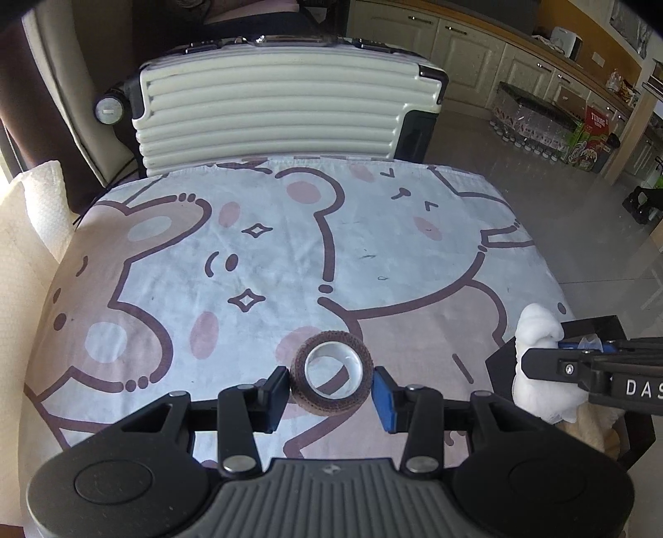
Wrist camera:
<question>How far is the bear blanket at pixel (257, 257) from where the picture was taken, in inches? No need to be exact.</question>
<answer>13 in</answer>
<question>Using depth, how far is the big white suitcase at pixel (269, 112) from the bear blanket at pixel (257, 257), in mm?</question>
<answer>230 mm</answer>
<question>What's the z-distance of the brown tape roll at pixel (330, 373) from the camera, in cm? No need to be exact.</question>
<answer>27 cm</answer>
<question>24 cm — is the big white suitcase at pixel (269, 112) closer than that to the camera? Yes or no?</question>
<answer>no</answer>
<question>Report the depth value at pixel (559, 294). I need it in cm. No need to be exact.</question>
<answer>37 cm</answer>
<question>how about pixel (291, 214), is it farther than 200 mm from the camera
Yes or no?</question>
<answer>yes</answer>
